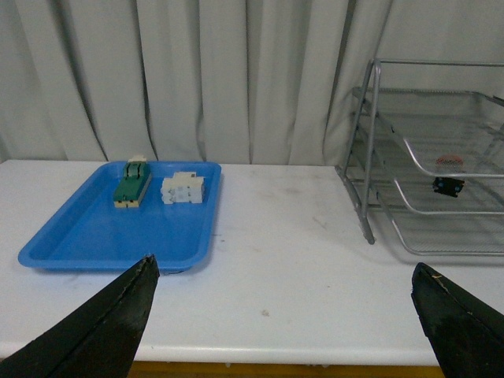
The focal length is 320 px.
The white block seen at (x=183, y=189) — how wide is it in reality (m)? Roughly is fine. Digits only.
0.08
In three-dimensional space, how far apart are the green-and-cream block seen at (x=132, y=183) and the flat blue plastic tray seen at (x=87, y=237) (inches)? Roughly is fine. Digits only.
5
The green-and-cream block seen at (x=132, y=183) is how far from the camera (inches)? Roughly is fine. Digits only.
24
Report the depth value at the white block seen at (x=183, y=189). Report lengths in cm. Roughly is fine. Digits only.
60
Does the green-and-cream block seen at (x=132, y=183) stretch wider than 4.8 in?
no
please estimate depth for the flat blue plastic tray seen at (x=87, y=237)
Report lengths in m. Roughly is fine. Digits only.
0.53
